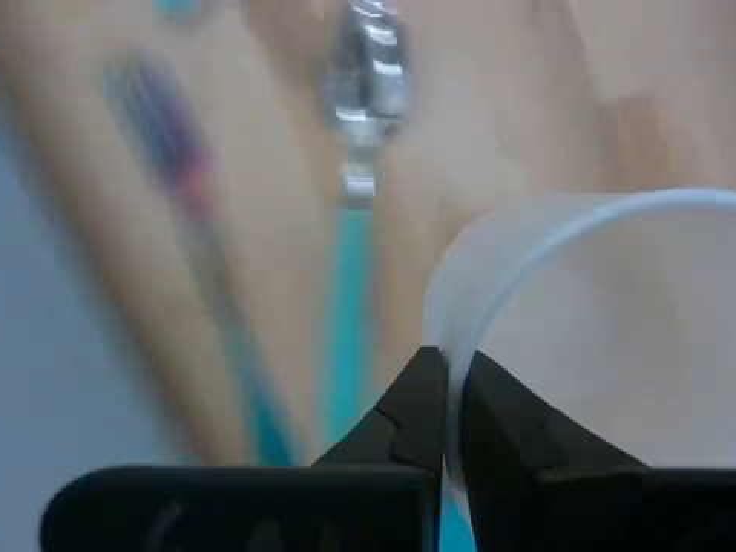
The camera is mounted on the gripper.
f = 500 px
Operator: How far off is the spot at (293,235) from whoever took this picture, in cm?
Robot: Roughly 24.1 centimeters
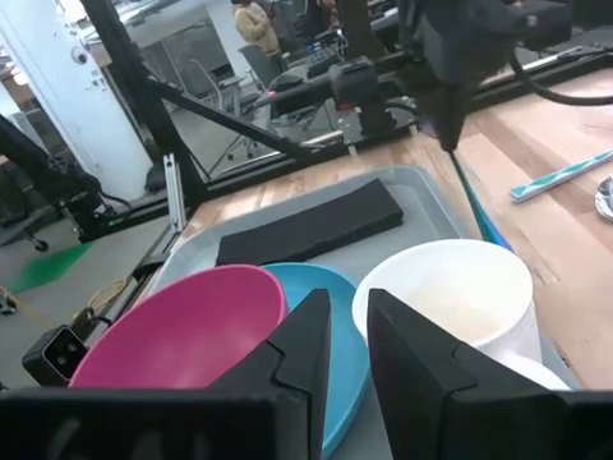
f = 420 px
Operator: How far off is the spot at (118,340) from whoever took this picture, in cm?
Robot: Roughly 30.0 centimeters
